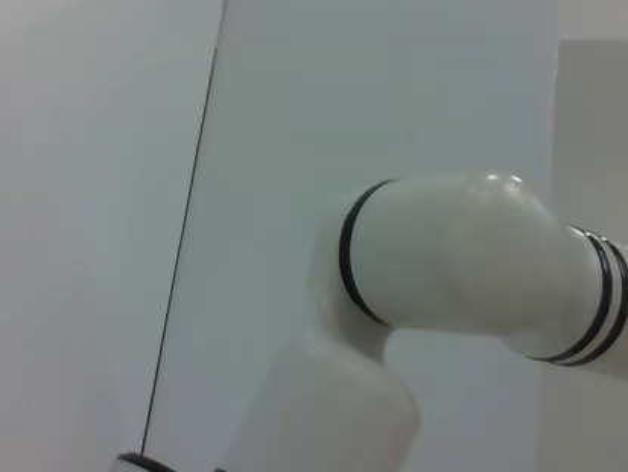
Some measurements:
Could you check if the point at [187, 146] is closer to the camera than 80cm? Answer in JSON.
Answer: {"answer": false}
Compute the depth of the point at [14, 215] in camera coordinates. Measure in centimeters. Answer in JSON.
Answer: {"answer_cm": 73.0}
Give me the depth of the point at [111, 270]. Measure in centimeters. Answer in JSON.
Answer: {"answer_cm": 86.9}
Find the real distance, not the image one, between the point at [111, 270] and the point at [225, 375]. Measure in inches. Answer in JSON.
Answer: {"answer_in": 6.5}
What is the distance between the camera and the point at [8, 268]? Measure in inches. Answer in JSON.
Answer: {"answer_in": 28.5}
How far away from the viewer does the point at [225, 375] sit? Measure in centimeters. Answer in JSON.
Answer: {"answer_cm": 94.0}
